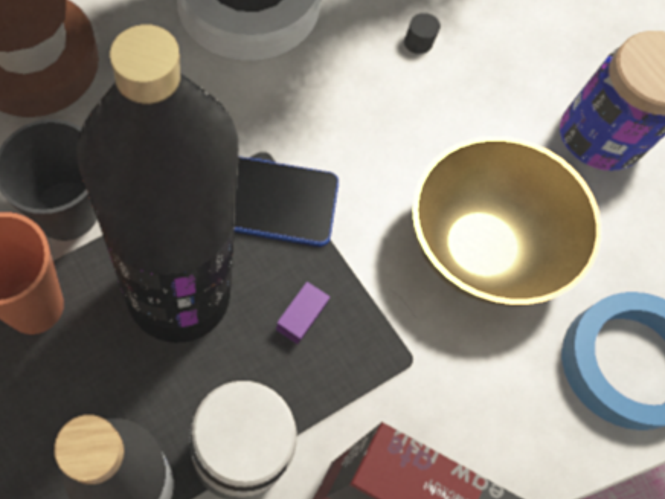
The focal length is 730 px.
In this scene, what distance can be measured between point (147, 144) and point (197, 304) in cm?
18.8

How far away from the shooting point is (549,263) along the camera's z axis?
2.100ft

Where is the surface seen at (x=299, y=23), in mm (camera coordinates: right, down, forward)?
(-33, -207, 686)

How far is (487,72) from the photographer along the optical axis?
73.2 centimetres

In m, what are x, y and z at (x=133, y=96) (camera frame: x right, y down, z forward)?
(-0.090, -0.069, 0.320)

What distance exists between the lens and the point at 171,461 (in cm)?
54.2

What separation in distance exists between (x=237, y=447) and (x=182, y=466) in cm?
12.5

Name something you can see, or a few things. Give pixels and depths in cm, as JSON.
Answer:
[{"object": "bowl", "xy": [505, 222], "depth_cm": 66.6}, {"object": "cup", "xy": [6, 270], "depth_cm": 54.7}]

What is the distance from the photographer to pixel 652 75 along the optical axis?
0.624 metres

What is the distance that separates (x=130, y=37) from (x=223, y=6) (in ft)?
1.262

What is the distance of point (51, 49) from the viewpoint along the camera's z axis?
61.6cm

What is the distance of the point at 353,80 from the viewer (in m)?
0.709

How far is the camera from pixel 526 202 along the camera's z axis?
66.3 cm

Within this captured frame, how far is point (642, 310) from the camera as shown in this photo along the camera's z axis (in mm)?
630
